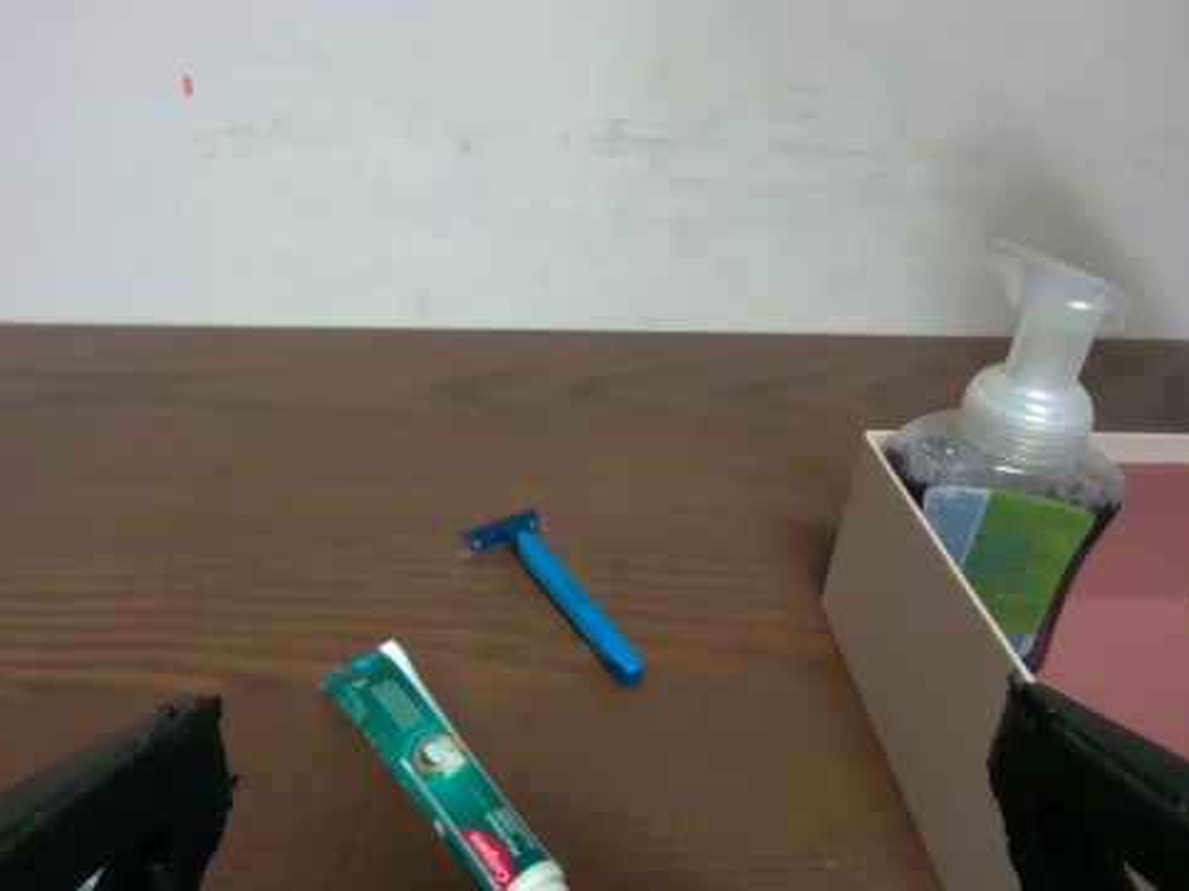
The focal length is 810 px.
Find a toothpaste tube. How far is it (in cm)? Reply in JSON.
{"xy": [377, 689], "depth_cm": 29.9}
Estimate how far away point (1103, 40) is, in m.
0.535
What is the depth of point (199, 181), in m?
0.542
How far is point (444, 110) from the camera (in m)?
0.529
